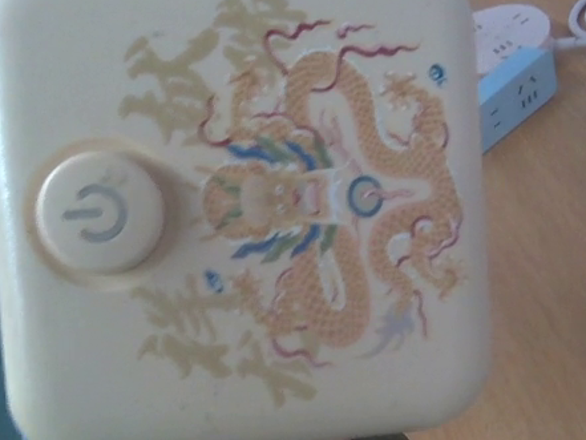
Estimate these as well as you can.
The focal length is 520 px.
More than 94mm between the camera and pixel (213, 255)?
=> No
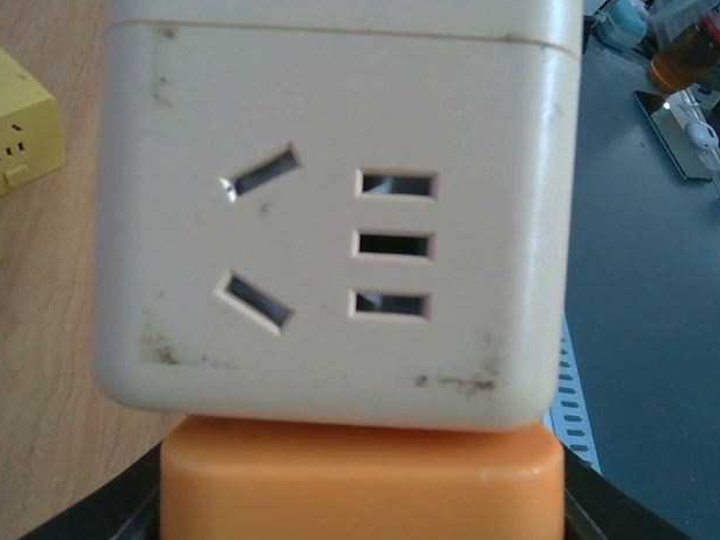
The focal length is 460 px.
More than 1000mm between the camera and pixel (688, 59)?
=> No
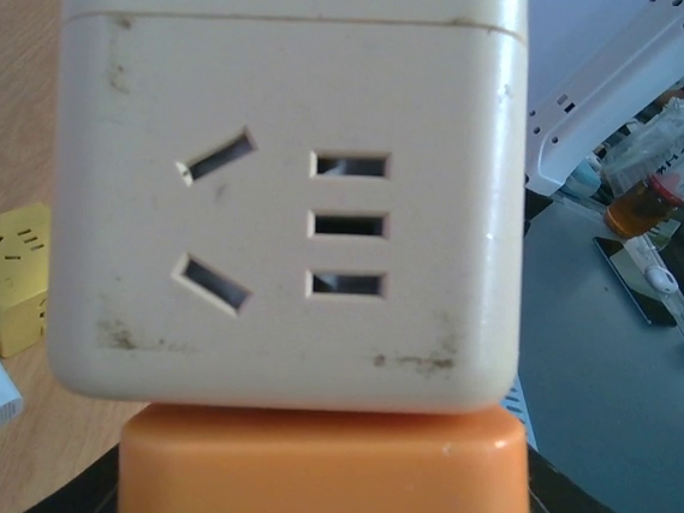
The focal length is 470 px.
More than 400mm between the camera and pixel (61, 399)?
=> No
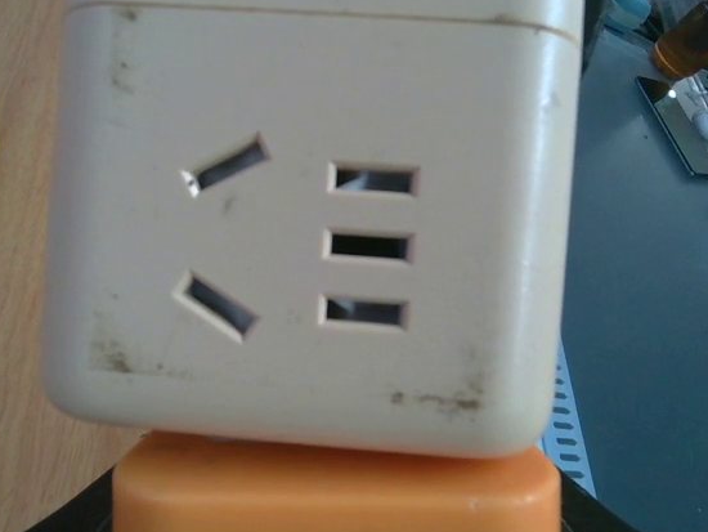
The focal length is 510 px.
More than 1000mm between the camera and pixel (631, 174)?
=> No
